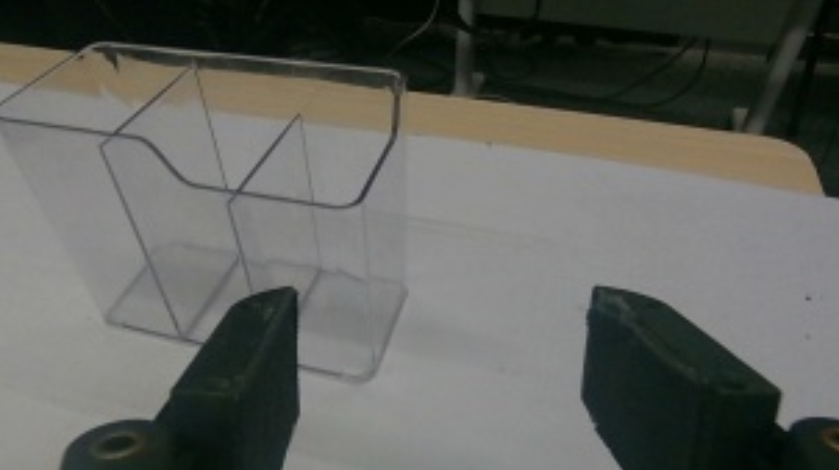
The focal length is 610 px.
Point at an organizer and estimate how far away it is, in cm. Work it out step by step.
Pixel: (209, 165)
Endpoints: (185, 340), (213, 55)
Apparent span = √((213 − 185)² + (340 − 55)²) = 286 px
Actual span ≈ 11.4 cm
Distance = focal length × actual span / apparent span = 610 × 11.4 / 286 = 24.3 cm
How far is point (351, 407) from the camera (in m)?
0.233
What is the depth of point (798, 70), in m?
1.608
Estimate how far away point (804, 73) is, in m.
1.520
